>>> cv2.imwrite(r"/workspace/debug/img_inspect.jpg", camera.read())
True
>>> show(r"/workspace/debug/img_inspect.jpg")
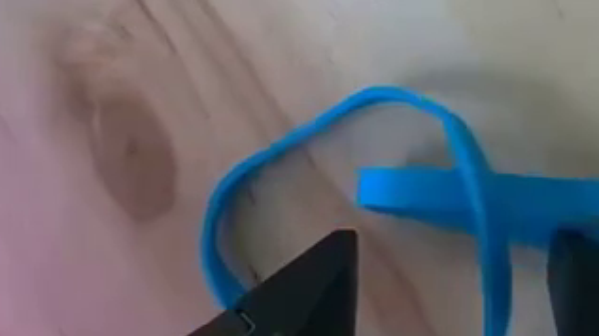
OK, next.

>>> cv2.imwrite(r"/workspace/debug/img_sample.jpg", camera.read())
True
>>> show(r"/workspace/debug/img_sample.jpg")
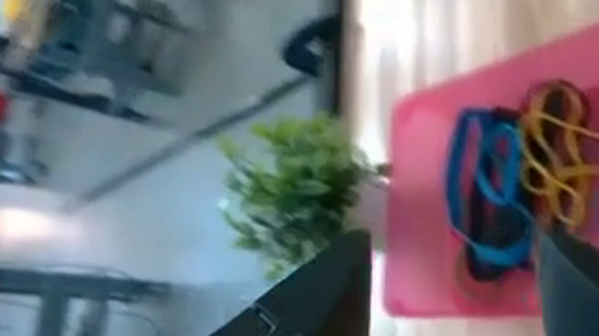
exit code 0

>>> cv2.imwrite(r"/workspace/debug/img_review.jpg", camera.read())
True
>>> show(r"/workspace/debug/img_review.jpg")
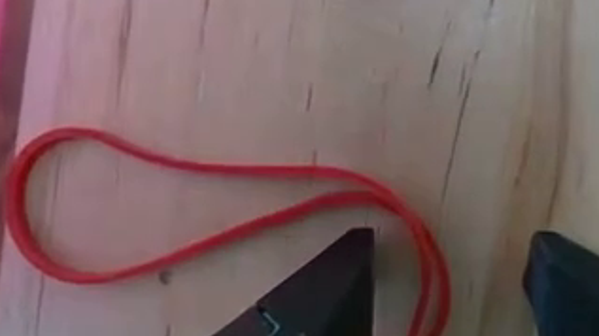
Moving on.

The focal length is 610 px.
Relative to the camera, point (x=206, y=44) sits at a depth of 106mm.
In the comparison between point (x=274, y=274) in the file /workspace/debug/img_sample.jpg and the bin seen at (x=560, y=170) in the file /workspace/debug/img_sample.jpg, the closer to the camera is the bin seen at (x=560, y=170) in the file /workspace/debug/img_sample.jpg.
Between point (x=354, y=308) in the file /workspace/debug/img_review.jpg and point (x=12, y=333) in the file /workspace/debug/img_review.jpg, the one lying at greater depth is point (x=12, y=333) in the file /workspace/debug/img_review.jpg.
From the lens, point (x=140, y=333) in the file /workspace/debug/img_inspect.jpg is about 129mm away.
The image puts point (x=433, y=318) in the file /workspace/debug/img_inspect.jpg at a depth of 111mm.
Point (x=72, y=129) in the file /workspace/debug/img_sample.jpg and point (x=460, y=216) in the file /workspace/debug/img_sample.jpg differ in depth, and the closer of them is point (x=460, y=216) in the file /workspace/debug/img_sample.jpg.
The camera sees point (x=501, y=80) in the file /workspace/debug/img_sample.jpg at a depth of 452mm.
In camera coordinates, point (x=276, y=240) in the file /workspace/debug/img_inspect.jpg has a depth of 118mm.
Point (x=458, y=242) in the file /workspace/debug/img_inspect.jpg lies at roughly 108mm from the camera.
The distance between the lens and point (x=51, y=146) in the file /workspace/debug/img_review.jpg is 112mm.
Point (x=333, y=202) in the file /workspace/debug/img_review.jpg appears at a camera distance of 102mm.
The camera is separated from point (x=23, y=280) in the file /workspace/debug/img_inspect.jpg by 135mm.
